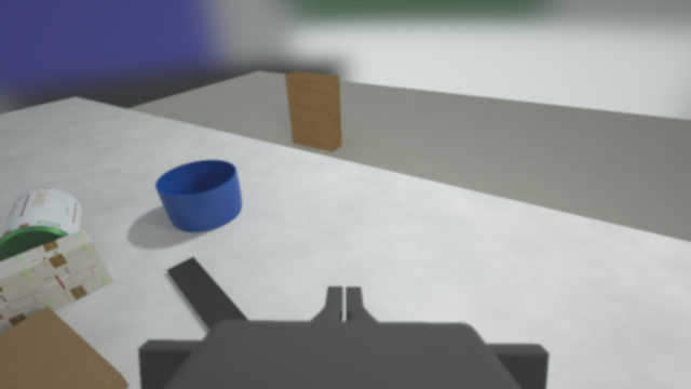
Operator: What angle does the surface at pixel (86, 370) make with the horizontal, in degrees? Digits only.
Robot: 0
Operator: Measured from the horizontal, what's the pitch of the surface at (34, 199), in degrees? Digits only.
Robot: 5
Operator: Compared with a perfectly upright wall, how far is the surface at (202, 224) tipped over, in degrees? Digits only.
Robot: 7
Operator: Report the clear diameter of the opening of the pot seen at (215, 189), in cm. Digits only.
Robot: 11
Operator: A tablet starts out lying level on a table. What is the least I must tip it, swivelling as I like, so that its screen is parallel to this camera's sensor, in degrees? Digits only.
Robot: 58
